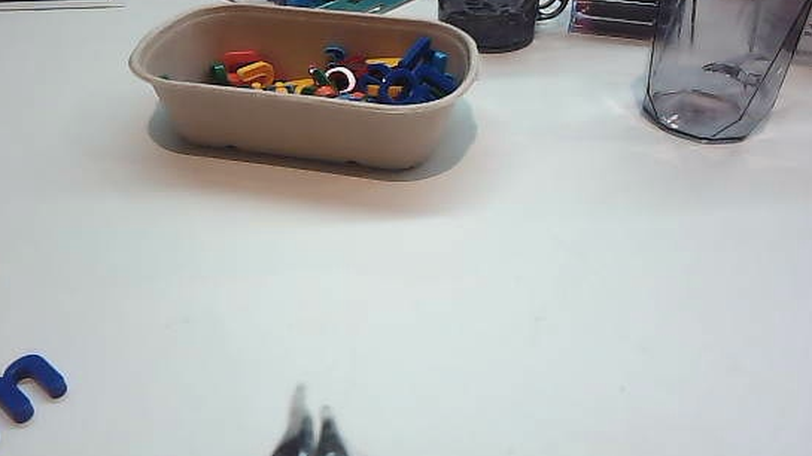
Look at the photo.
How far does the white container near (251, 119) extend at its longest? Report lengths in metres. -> 0.170 m.
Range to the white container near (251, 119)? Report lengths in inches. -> 13.7 in.
